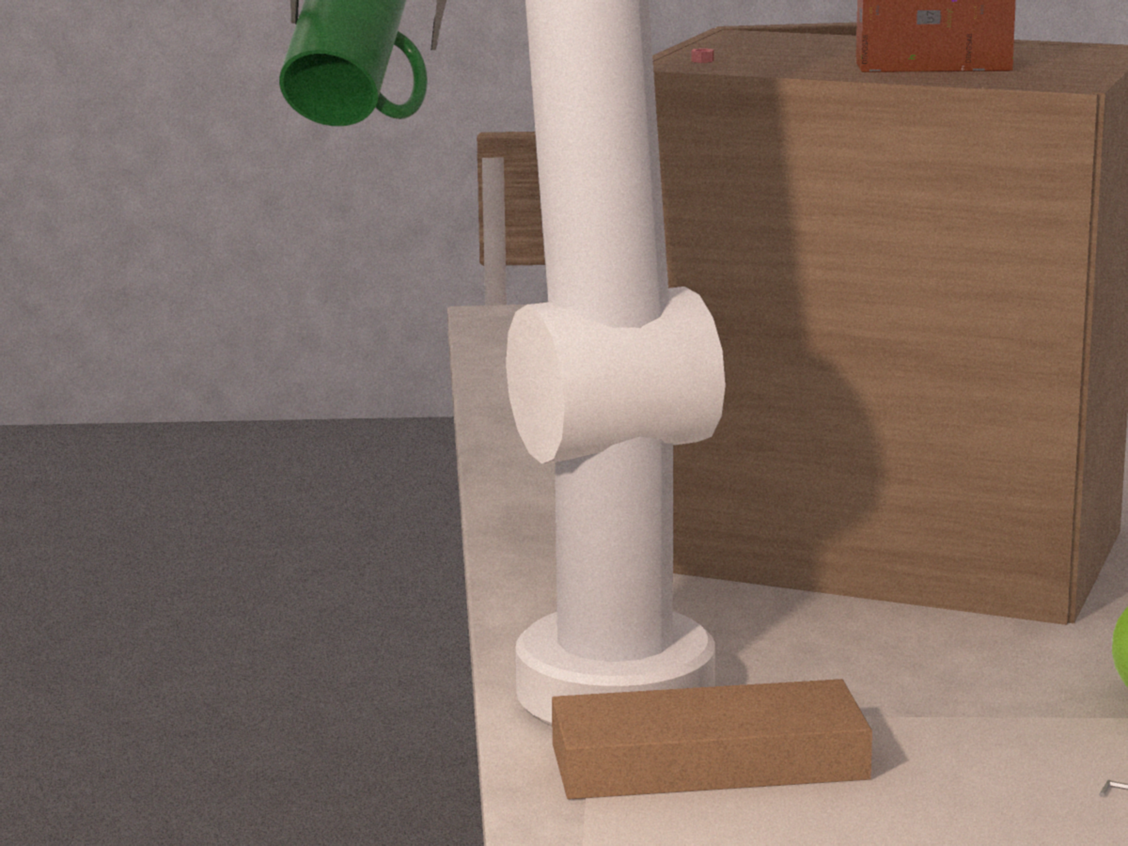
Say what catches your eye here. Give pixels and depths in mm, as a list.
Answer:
- nut (702, 55): 1447 mm

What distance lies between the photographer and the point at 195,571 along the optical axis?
12.948 ft

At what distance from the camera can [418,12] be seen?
4.491 metres

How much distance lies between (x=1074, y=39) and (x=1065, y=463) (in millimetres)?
3300

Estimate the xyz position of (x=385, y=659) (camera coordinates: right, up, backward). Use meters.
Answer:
(-0.268, -0.355, -3.588)

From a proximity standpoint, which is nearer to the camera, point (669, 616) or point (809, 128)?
point (669, 616)

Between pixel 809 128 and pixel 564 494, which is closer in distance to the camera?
pixel 564 494

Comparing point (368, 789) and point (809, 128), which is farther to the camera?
point (368, 789)

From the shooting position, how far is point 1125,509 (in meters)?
1.618

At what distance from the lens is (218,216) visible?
4.601 metres

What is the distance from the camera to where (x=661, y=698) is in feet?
4.135

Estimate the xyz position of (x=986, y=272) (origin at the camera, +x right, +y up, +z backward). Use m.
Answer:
(0.244, 0.087, -1.381)

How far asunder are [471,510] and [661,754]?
17.57 inches

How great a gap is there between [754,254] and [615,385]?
0.232m

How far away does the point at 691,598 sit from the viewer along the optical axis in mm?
1474

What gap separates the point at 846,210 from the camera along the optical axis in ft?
4.599

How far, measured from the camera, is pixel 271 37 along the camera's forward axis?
449.8cm

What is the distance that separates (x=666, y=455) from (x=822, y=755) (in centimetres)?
17.9
